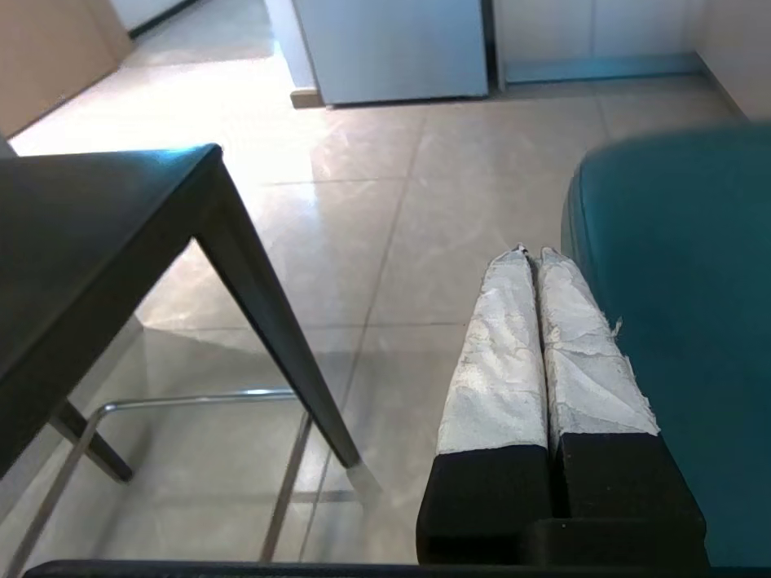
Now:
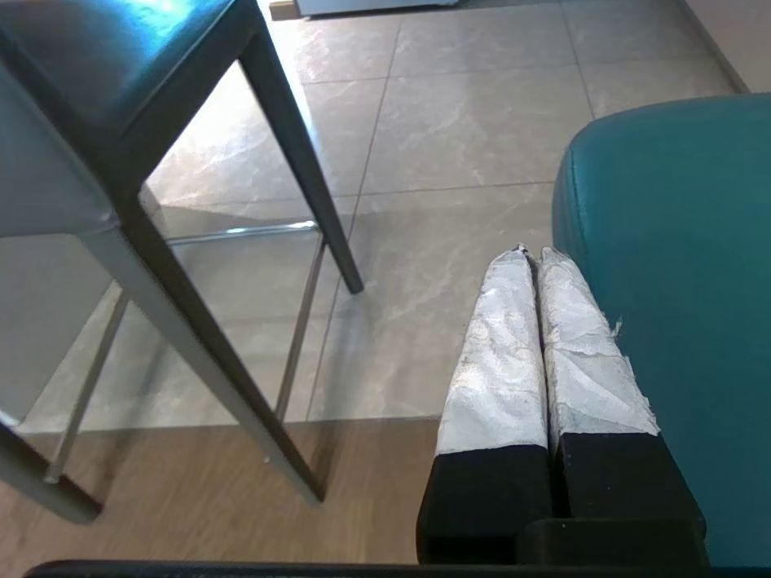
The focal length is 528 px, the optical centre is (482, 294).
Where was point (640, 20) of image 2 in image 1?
[683, 120]
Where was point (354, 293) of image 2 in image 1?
[347, 466]
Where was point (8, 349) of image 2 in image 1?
out of view
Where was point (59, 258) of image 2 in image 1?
hidden
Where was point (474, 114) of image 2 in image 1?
[501, 227]
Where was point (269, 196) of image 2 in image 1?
hidden
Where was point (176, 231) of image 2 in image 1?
[154, 362]
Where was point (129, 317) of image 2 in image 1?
[77, 481]
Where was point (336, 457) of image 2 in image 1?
out of view
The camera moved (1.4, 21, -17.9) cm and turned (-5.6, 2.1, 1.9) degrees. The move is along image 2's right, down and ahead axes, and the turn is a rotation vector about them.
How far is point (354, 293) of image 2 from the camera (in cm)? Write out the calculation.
In image 1: (347, 466)
Lens distortion: small
Corrected for the turn = (347, 466) rotated by (5.6, -2.1, -1.9) degrees = (335, 416)
Shift in y = 416 - 293 = 123 px
Pixels from centre = 416 - 294 = 122 px
Depth = (focal length * move down - pixels from centre * move ahead) / shift = (528 * 21 - 122 * (-17.9)) / 123 = (11088 - (-2183.8)) / 123 = 13271.8 / 123 = 107.9 cm
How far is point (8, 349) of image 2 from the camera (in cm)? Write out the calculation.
In image 1: out of view, so can't triangulate
Estimated depth: about 90.2 cm
